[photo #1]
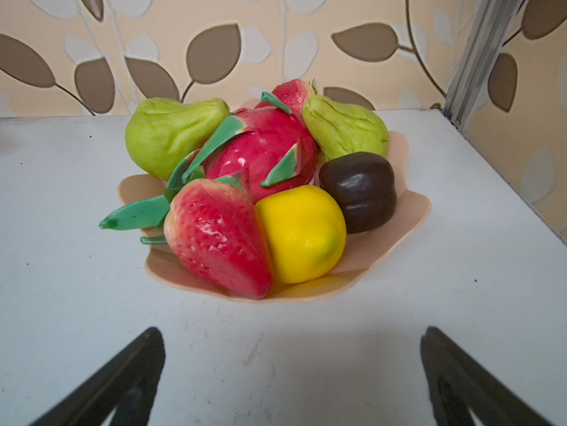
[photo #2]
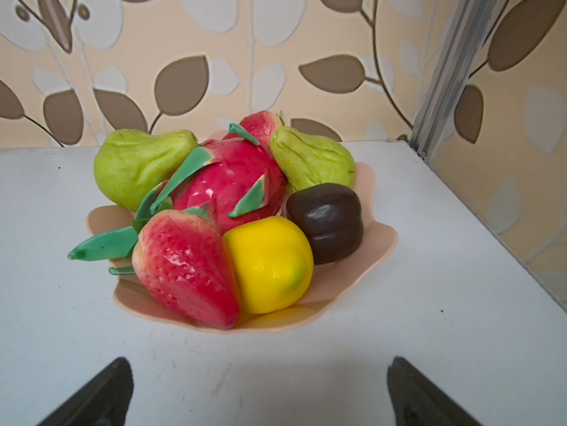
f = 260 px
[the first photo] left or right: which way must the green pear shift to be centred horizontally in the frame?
right
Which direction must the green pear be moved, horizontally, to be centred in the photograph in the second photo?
right
